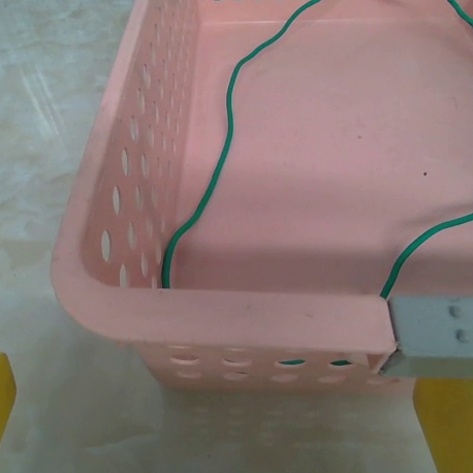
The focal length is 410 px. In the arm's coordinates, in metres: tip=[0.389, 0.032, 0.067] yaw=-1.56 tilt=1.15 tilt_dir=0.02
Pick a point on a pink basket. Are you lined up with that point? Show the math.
Pink basket: at (227, 318)
Where the gripper would land if lowered vertically: (213, 376)
Error right in the image ≈ 0.003 m
Error up in the image ≈ 0.002 m
Image right, in the arm's axes = (cos(yaw), sin(yaw)) = (cos(-1.56), sin(-1.56)) = (0.011, -1.000)
Image up, in the arm's axes = (-sin(yaw), cos(yaw)) = (1.000, 0.011)
Move = error right · image right + error up · image up = 0.003 · (0.011, -1.000) + 0.002 · (1.000, 0.011) = (0.002, -0.003) m
Target = tip + move = (0.389, 0.032) + (0.002, -0.003) = (0.391, 0.029) m
Length of the move = √(0.002² + (-0.003)²) = 0.004 m
Lined up (within 0.02 m)? 0.004 < 0.02, so yes
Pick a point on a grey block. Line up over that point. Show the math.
Grey block: at (470, 339)
Where the gripper would land if lowered vertically: (213, 376)
Error right in the image ≈ 0.045 m
Error up in the image ≈ -0.002 m
Image right, in the arm's axes = (cos(yaw), sin(yaw)) = (cos(-1.56), sin(-1.56)) = (0.011, -1.000)
Image up, in the arm's axes = (-sin(yaw), cos(yaw)) = (1.000, 0.011)
Move = error right · image right + error up · image up = 0.045 · (0.011, -1.000) + (-0.002) · (1.000, 0.011) = (-0.002, -0.045) m
Target = tip + move = (0.389, 0.032) + (-0.002, -0.045) = (0.387, -0.013) m
Length of the move = √((-0.002)² + (-0.045)²) = 0.045 m
Lined up already (within 0.02 m)? 0.045 ≥ 0.02, so no
